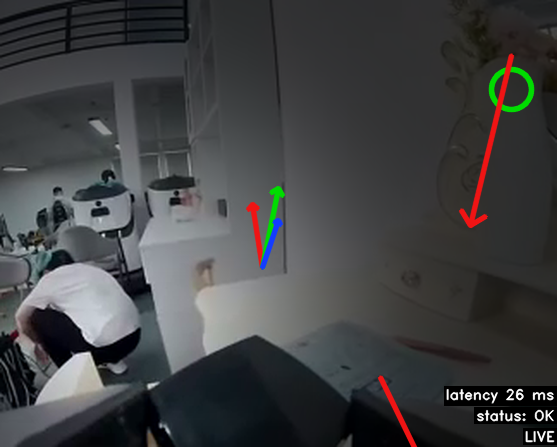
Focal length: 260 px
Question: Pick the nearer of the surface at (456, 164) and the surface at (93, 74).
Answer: the surface at (456, 164)

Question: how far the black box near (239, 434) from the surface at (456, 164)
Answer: 47.6 cm

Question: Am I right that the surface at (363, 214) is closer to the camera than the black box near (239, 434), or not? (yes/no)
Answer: no

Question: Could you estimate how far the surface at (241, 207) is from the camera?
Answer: 102.7 cm

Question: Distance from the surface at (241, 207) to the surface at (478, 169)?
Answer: 80.9 cm

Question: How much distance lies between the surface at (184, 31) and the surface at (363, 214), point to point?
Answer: 343.6 cm

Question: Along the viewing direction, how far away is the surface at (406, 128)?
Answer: 49.7 cm

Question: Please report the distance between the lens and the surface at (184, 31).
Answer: 278.2 cm

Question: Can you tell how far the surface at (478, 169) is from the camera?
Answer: 35.5 cm

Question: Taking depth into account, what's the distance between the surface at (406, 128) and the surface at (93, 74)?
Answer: 327.6 cm

